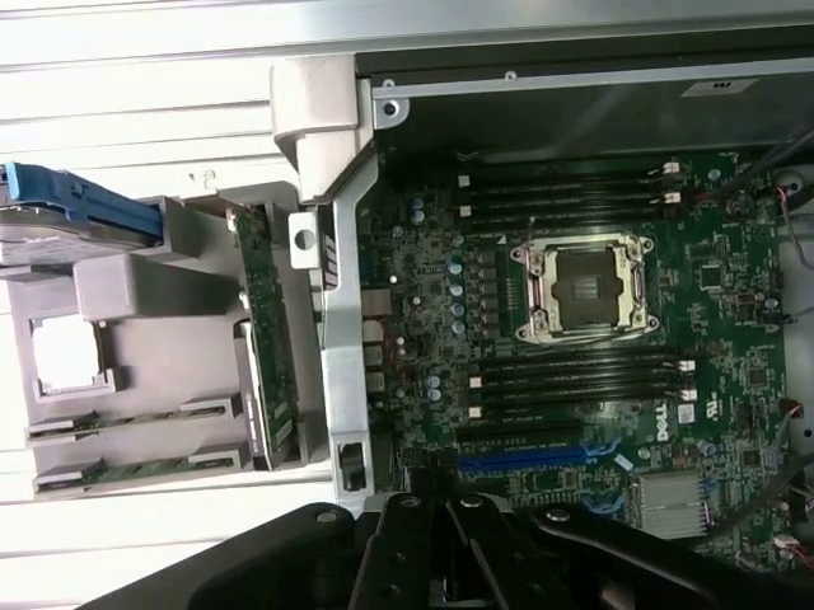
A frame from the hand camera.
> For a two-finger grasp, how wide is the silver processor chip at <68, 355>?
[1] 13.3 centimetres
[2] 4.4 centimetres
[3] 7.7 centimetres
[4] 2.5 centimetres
2
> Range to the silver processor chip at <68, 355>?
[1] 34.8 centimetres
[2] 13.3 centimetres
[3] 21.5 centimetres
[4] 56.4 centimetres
1
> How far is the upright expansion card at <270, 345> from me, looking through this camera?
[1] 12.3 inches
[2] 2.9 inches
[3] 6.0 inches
1
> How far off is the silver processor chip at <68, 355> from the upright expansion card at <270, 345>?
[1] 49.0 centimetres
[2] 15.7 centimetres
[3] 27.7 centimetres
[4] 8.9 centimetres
2
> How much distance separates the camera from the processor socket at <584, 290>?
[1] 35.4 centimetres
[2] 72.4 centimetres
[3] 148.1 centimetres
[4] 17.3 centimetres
1
